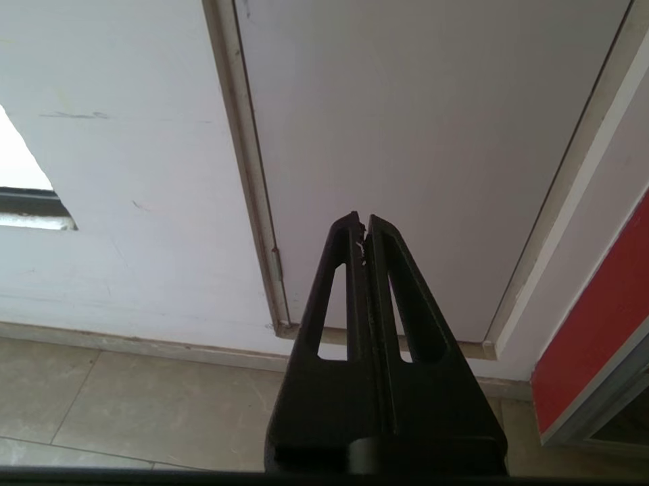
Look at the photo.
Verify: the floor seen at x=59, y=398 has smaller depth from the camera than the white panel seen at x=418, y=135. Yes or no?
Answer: No
